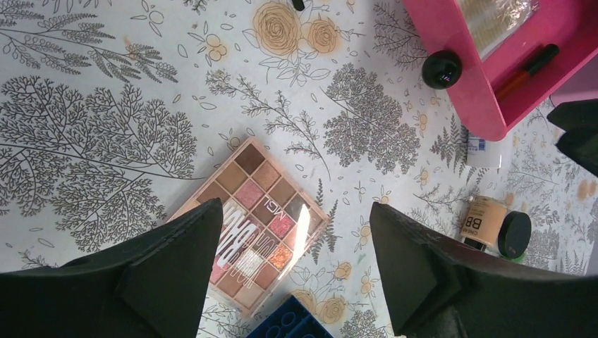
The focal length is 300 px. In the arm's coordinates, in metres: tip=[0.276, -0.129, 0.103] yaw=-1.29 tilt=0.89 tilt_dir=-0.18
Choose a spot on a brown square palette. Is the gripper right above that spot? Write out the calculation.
Brown square palette: at (275, 222)
Spot straight below the gripper: (239, 186)
Offset right in the picture ≈ 0.028 m
Offset up in the picture ≈ -0.031 m
Picture right, in the arm's axes = (cos(yaw), sin(yaw)) = (cos(-1.29), sin(-1.29)) = (0.277, -0.961)
Picture up, in the arm's axes = (-sin(yaw), cos(yaw)) = (0.961, 0.277)
Move = offset right × picture right + offset up × picture up = 0.028 × (0.277, -0.961) + (-0.031) × (0.961, 0.277) = (-0.022, -0.035) m
Target = tip + move = (0.276, -0.129) + (-0.022, -0.035) = (0.254, -0.164) m
Distance to move = √((-0.022)² + (-0.035)²) = 0.041 m
Lined up (within 0.02 m)? 0.041 ≥ 0.02, so no
